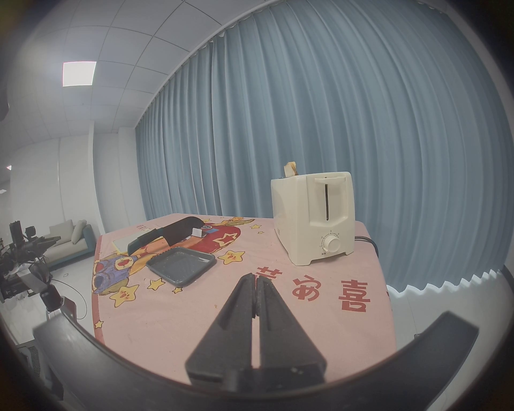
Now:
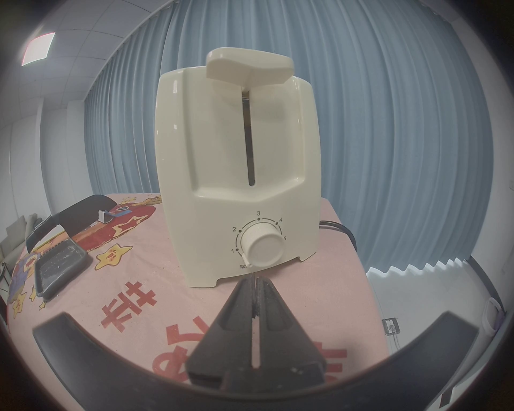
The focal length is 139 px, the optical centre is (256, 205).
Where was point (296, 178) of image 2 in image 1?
[344, 217]
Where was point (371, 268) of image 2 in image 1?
[408, 286]
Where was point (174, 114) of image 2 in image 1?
[303, 195]
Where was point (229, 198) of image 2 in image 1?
[321, 225]
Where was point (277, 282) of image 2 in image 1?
[336, 262]
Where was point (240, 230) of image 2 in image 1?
[324, 237]
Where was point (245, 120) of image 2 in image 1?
[326, 196]
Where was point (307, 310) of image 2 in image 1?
[350, 271]
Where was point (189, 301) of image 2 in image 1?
[299, 270]
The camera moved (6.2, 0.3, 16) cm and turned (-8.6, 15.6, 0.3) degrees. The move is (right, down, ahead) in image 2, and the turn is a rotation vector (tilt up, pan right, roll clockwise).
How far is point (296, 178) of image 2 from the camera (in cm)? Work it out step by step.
Match in image 1: (344, 217)
Lens distortion: too large to triangulate
Depth by eye ≈ 9.6 cm
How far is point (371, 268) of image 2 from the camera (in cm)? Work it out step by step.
Match in image 1: (408, 286)
Lens distortion: too large to triangulate
Depth by eye ≈ 79.8 cm
